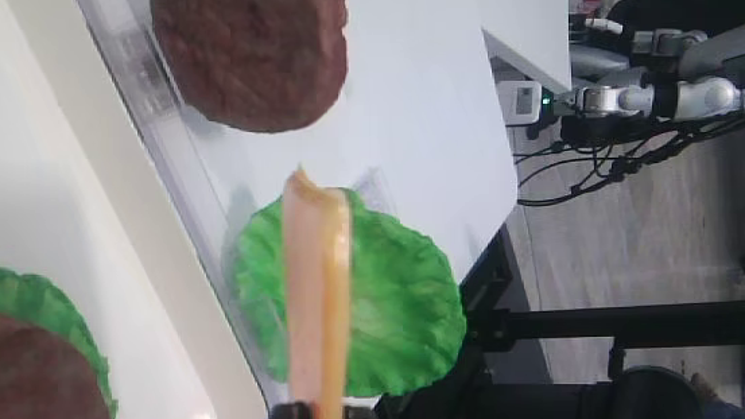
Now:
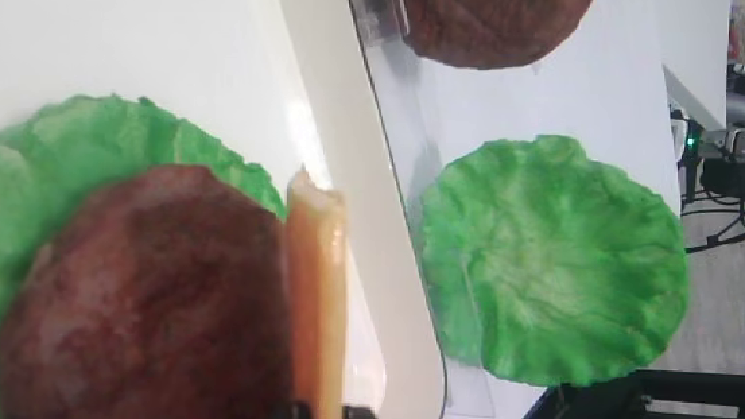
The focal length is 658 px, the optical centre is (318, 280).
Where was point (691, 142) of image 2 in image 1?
[546, 101]
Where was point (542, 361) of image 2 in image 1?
[362, 376]
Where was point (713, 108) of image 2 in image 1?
[557, 75]
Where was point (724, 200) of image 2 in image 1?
[583, 149]
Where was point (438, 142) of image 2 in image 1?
[250, 185]
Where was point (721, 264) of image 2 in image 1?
[601, 199]
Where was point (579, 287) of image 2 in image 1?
[380, 314]
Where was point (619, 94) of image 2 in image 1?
[442, 96]
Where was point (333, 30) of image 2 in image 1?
[109, 118]
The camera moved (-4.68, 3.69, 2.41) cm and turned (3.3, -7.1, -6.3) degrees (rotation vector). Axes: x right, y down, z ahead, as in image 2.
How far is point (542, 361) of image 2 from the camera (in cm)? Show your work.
Same point in image 1: (362, 376)
Lens distortion: small
With the camera's turn undone = (362, 376) rotated by (-3.3, 7.1, 6.3) degrees = (432, 426)
Disparity in x = 432 - 542 = -110 px
Pixels from centre = 432 - 318 = 114 px
Depth = (focal length * move right - pixels from centre * move ahead) / disparity = (658 * (-4.68) - 114 * 2.41) / (-110) = (-3079.44 - 274.74) / (-110) = -3354.18 / (-110) = 30.5 cm
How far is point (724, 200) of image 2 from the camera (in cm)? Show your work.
Same point in image 1: (583, 149)
Lens distortion: small
With the camera's turn undone = (583, 149) rotated by (-3.3, 7.1, 6.3) degrees = (692, 217)
Disparity in x = 692 - 724 = -32 px
Pixels from centre = 692 - 318 = 374 px
Depth = (focal length * move right - pixels from centre * move ahead) / disparity = (658 * (-4.68) - 374 * 2.41) / (-32) = (-3079.44 - 901.34) / (-32) = -3980.78 / (-32) = 124.4 cm
